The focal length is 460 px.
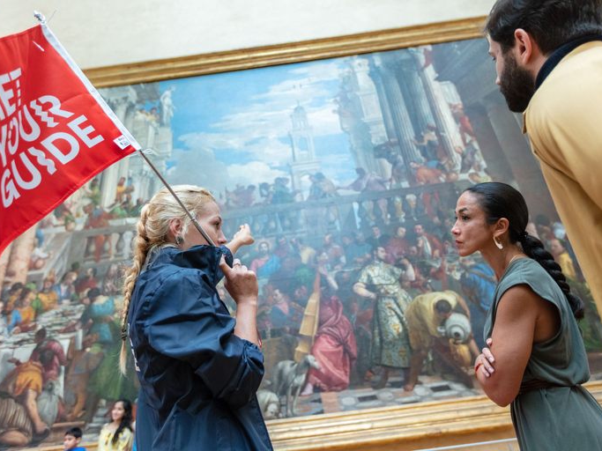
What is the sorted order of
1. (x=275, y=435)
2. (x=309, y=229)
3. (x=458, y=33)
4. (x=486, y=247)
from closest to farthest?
(x=486, y=247) < (x=275, y=435) < (x=309, y=229) < (x=458, y=33)

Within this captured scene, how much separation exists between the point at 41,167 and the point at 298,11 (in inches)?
241

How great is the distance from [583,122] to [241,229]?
6.40ft

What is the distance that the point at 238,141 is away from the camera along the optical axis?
257 inches

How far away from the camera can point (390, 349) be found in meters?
5.00

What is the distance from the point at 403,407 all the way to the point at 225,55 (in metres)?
5.59

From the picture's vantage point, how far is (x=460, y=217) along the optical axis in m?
2.14

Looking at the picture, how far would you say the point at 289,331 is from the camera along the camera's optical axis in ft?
17.0

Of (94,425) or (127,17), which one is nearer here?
(94,425)

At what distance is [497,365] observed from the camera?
1.60 m

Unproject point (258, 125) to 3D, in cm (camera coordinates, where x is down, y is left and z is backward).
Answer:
(-145, 61, -664)

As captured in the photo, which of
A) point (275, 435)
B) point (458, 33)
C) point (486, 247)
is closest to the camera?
point (486, 247)

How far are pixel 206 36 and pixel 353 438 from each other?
20.5 feet

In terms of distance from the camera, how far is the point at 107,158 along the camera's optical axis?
241 centimetres

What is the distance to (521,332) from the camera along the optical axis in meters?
1.59

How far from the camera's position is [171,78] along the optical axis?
23.1 feet

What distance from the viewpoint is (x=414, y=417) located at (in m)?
4.53

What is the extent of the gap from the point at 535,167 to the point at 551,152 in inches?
221

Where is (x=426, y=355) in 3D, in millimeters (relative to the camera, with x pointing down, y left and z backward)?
(1405, -1353, -4939)

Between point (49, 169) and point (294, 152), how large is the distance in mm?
4248

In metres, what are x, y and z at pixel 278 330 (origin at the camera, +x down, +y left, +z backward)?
(1.20, 0.26, -5.21)

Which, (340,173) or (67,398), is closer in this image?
(67,398)
